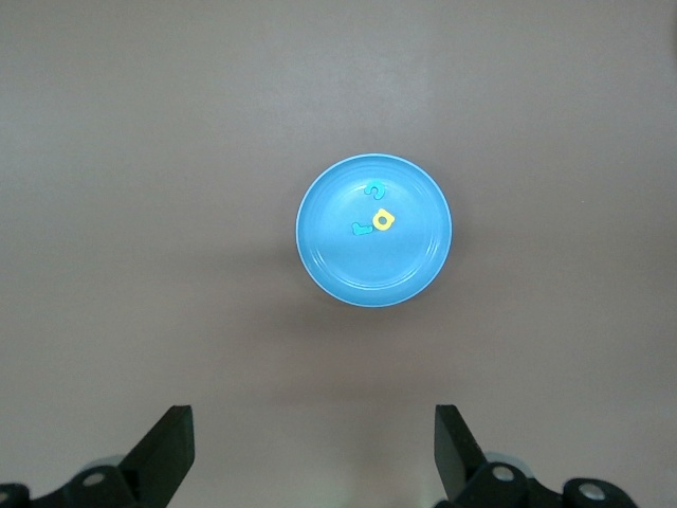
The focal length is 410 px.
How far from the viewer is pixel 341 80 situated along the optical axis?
0.501 metres

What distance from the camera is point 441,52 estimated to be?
1.611 feet

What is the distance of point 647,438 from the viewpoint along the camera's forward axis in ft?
1.994

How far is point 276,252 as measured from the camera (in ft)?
1.809

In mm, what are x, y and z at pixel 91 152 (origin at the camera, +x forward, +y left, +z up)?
(525, 323, 136)

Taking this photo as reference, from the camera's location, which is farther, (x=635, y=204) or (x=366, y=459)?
(x=366, y=459)

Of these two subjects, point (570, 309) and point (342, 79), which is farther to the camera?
point (570, 309)

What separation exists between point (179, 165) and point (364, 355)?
0.358 m

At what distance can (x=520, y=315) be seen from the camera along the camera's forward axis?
1.859ft

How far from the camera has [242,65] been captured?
1.633ft

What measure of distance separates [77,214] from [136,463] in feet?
1.751

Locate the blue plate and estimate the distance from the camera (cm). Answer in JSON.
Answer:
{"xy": [328, 269], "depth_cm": 54.5}

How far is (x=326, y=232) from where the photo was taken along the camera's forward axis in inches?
21.14

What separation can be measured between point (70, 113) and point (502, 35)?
0.543 metres

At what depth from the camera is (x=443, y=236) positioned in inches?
20.69

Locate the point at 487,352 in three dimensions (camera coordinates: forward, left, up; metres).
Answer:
(0.580, -0.206, -0.134)

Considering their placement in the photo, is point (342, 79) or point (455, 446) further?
point (342, 79)

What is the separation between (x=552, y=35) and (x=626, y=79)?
0.107m
